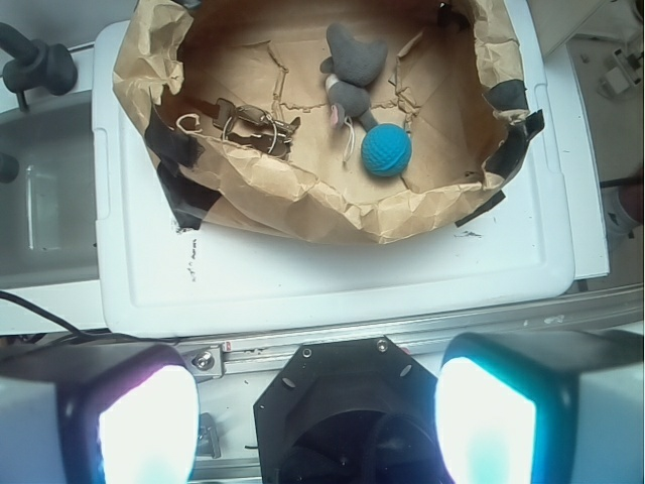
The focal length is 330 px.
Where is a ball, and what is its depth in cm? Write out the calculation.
Location: (387, 151)
Edge pixels: (386, 123), (386, 176)
Size in the image = 176 - 123 = 53 px
True size ≈ 4.2 cm
Distance = focal length * true size / size in the image = 330 * 4.2 / 53 = 26.2 cm
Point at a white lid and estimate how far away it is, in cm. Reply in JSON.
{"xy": [332, 272], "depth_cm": 28.8}
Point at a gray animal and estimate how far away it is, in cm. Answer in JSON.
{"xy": [353, 71], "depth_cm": 25.7}
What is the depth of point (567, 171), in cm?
29.1
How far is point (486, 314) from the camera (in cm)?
28.9
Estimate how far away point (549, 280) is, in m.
0.287
